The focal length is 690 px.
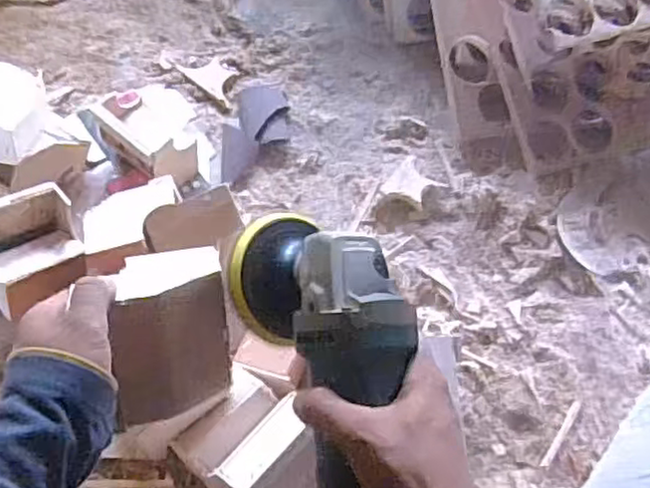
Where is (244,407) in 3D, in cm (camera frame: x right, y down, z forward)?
(-7.7, 15.6, 64.5)

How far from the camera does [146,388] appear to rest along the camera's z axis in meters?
0.45

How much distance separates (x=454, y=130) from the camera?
0.94m

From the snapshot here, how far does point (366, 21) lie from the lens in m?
1.06

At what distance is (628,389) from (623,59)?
1.455 feet

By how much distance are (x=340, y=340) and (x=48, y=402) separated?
0.546 ft

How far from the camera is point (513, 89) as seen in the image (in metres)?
0.94

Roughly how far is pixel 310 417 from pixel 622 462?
0.43 metres

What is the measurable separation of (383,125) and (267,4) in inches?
11.32

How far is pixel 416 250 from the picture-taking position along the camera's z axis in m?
0.84

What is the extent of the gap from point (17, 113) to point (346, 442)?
57.4cm

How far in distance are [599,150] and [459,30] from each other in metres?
0.25

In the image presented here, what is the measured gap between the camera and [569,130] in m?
0.94

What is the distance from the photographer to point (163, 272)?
47.3cm

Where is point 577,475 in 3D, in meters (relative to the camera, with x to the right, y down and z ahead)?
(0.268, 0.247, 0.728)

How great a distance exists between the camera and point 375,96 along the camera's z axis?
97.5 cm

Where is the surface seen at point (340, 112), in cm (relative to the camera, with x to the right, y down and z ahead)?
(2.1, -18.2, 96.1)

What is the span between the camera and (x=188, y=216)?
0.72m
